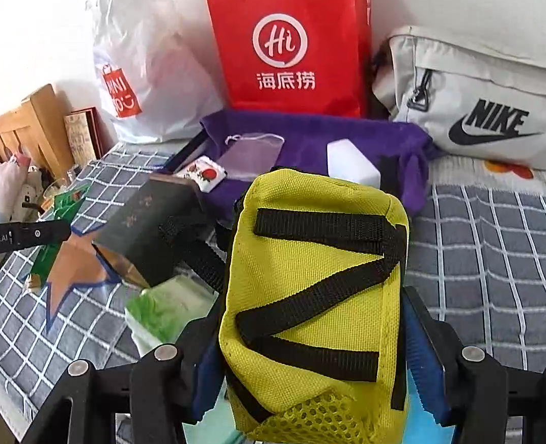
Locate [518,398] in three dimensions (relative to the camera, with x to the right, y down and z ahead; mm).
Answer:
(60, 47, 52)

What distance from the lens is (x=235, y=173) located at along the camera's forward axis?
0.426 metres

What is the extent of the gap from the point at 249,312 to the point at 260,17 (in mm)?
429

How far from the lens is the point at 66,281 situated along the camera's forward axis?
34.7cm

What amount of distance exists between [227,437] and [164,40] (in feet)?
1.699

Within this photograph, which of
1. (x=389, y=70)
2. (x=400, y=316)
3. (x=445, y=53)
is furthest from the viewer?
(x=389, y=70)

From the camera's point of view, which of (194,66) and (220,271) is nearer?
(220,271)

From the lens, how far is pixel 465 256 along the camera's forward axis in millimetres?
274

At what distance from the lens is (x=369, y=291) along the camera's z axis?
0.103 m

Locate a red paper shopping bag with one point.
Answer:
(293,38)

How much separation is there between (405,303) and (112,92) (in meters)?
0.563

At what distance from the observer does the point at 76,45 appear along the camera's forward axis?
662 mm

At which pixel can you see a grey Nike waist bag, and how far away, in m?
(487, 99), 0.322 m

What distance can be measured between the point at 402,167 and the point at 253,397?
14.00 inches

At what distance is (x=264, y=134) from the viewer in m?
0.485

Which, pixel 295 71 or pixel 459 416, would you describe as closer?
pixel 459 416

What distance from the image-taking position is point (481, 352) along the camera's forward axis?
0.067 metres

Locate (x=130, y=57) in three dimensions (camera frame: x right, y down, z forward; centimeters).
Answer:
(-23.2, -24.9, 40.7)

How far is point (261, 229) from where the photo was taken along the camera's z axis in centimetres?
11.7
